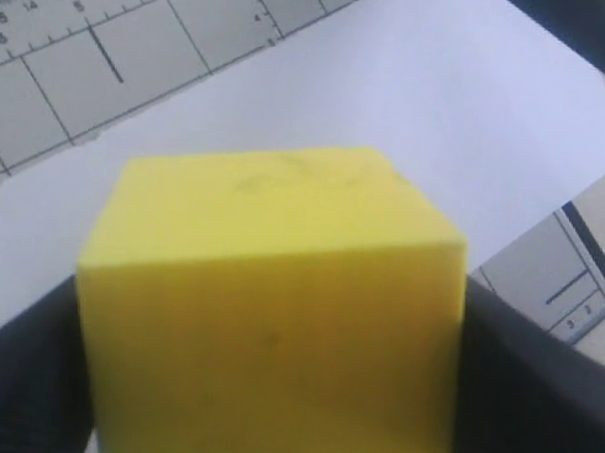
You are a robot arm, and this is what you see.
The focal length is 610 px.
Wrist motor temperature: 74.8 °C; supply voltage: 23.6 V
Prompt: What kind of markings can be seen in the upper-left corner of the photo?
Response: Ruler-like lines and numbers

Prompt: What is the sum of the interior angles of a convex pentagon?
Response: The interior angles of a convex pentagon sum to 540 degrees.

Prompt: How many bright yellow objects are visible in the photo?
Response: One

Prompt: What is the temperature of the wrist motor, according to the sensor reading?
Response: The wrist motor temperature is 74.8 °C.

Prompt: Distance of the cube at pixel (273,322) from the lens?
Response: 3.9 inches or so.

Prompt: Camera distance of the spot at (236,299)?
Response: Somewhere near 3.8 inches.

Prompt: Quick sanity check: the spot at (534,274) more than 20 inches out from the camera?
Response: Nope

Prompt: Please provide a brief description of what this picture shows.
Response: The picture shows a blurry yellow block in the foreground between dark shapes, with a white sheet behind it on a pale surface bearing scale markings.

